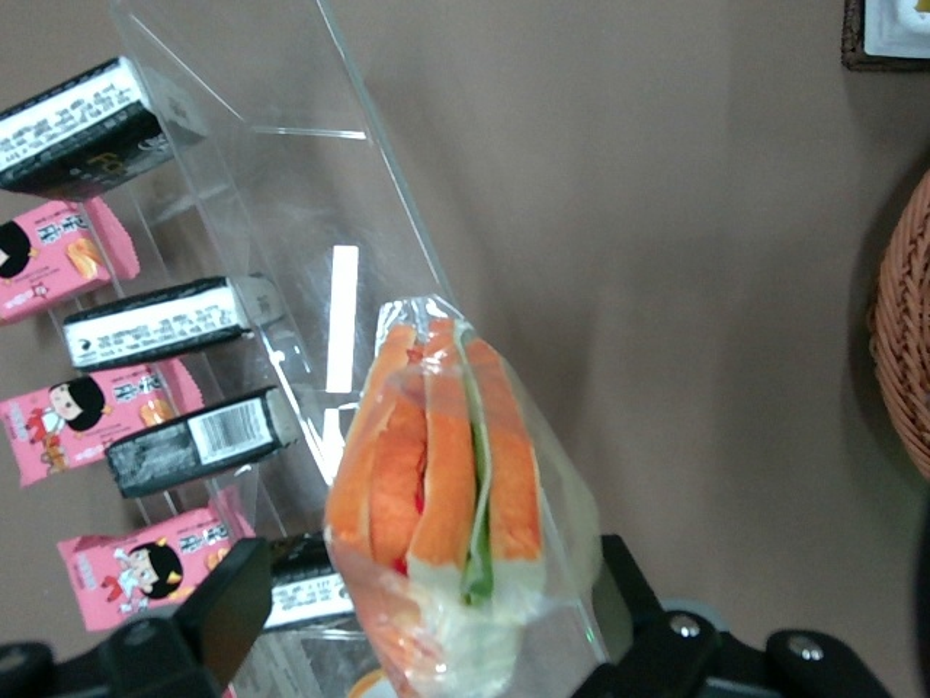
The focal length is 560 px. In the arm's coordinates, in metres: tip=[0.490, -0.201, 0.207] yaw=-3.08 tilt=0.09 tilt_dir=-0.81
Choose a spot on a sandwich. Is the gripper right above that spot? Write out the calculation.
Sandwich: pixel (435, 480)
Spot straight below the gripper: (436, 542)
Offset right in the image ≈ 0.003 m
Offset up in the image ≈ 0.024 m
Image right, in the arm's axes = (cos(yaw), sin(yaw)) = (cos(-3.08), sin(-3.08)) = (-0.998, -0.062)
Image up, in the arm's axes = (-sin(yaw), cos(yaw)) = (0.062, -0.998)
Move = offset right × image right + offset up × image up = 0.003 × (-0.998, -0.062) + 0.024 × (0.062, -0.998) = (-0.002, -0.024) m
Target = tip + move = (0.490, -0.201) + (-0.002, -0.024) = (0.488, -0.225) m
Distance to move = √((-0.002)² + (-0.024)²) = 0.024 m
Lined up (within 0.02 m)? 0.024 ≥ 0.02, so no
